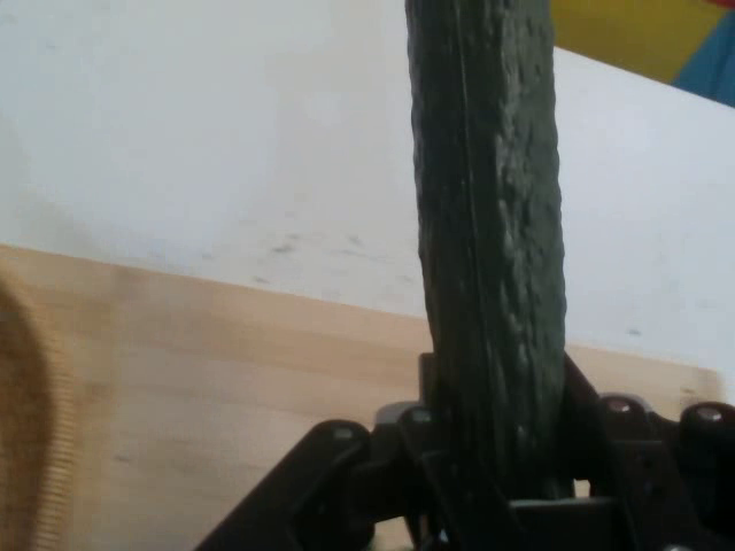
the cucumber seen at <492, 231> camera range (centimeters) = 13.9
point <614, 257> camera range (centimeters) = 47.1
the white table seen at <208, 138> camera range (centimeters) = 45.6
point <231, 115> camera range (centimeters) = 46.7
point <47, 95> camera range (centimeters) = 44.6
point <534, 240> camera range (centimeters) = 14.1
